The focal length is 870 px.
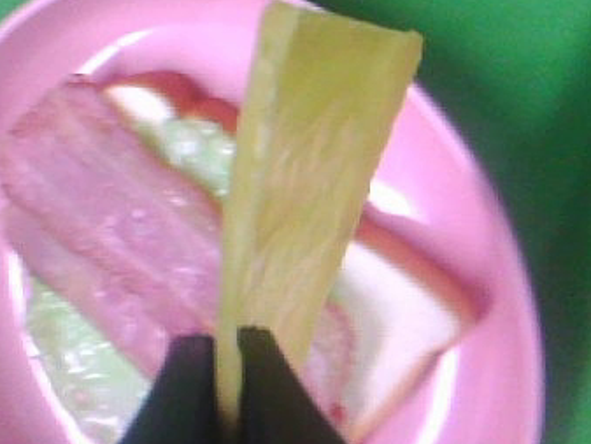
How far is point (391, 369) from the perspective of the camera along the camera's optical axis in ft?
0.81

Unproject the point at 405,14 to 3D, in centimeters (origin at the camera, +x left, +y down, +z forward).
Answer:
(-3.2, -6.0, 25.4)

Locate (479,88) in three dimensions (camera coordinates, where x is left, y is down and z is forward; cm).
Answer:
(-5.1, -3.7, 25.0)

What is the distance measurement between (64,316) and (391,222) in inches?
4.39

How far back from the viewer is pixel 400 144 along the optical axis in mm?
251

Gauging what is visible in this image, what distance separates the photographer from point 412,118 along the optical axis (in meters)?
0.24

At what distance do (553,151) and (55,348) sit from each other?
0.548ft

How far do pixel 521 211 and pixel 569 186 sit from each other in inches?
0.55

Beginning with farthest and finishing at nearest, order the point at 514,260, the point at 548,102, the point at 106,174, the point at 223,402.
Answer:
the point at 106,174, the point at 548,102, the point at 514,260, the point at 223,402

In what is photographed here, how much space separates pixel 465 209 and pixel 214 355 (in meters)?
0.14

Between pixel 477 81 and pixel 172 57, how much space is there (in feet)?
0.31

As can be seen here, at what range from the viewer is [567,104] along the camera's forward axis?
243 mm

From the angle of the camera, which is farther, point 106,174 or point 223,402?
point 106,174

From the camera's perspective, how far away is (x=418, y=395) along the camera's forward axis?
26.6 centimetres

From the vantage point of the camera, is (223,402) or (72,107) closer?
(223,402)

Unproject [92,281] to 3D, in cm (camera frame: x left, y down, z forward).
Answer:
(6.4, 1.9, 27.4)

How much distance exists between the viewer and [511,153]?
9.82 inches

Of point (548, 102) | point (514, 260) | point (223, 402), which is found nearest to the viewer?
point (223, 402)

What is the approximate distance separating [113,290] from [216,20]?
90 mm

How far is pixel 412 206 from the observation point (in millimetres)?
254

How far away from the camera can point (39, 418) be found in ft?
1.02

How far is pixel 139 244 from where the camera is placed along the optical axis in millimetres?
265

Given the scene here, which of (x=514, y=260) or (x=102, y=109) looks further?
(x=102, y=109)
